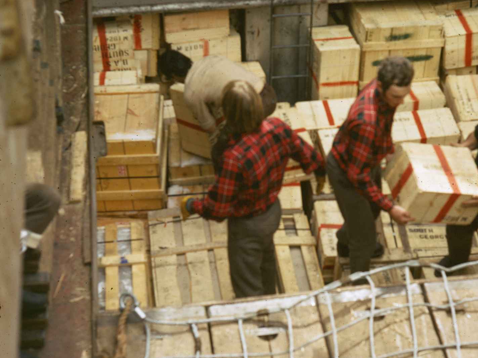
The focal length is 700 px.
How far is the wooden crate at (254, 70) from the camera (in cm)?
819.5
